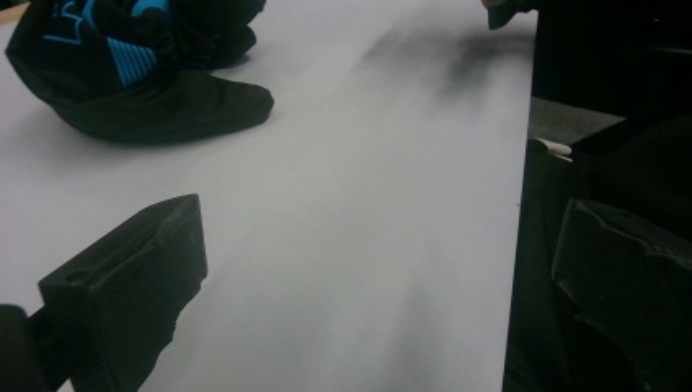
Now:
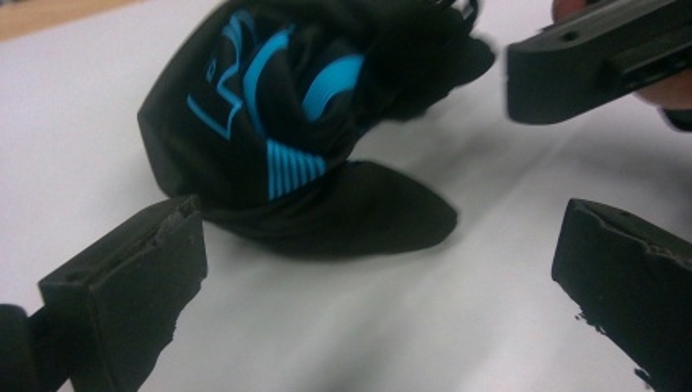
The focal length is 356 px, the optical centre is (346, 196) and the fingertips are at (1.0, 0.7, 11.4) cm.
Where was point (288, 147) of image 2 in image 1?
[123, 41]
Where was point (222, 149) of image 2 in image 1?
[78, 55]
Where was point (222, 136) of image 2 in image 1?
[74, 44]
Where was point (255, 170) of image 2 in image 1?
[105, 63]
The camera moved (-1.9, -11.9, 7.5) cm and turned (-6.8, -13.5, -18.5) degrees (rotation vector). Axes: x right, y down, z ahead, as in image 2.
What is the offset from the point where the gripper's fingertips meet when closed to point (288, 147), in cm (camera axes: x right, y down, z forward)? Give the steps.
In image 1: (123, 41)
Lens distortion: small
Corrected for the turn = (123, 41) rotated by (6.8, 13.5, 18.5) degrees = (277, -43)
Parallax in y = -43 − 147 = -190 px
Pixels from centre = -43 − 196 = -239 px
Depth = (focal length × move down − pixels from centre × move ahead) / parallax = (356 × (-11.9) − (-239) × 7.5) / (-190) = (-4236.4 − (-1792.5)) / (-190) = -2443.9 / (-190) = 12.9 cm
Right of the camera = (x − centre x) × depth / focal length = (288 − 346) × 12.9 / 356 = -2.1 cm
Down from the camera = (y − centre y) × depth / focal length = (147 − 196) × 12.9 / 356 = -1.8 cm
From the fingertips = (right, down, depth) − fingertips = (-2.1, -1.8, 12.9) − (1.0, 0.7, 11.4) = (-3.1, -2.5, 1.5) cm
Between the fingers? no
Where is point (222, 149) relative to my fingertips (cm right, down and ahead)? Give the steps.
In image 1: (78, 55)
Lens distortion: small
Corrected for the turn = (78, 55) rotated by (6.8, 13.5, 18.5) degrees = (236, -37)
Parallax in y = -37 − 149 = -186 px
Pixels from centre = -37 − 196 = -233 px
Depth = (focal length × move down − pixels from centre × move ahead) / parallax = (356 × (-11.9) − (-233) × 7.5) / (-186) = (-4236.4 − (-1747.5)) / (-186) = -2488.9 / (-186) = 13.4 cm
Right of the camera = (x − centre x) × depth / focal length = (222 − 346) × 13.4 / 356 = -4.7 cm
Down from the camera = (y − centre y) × depth / focal length = (149 − 196) × 13.4 / 356 = -1.8 cm
From the fingertips = (right, down, depth) − fingertips = (-4.7, -1.8, 13.4) − (1.0, 0.7, 11.4) = (-5.7, -2.5, 2.0) cm
Between the fingers? no
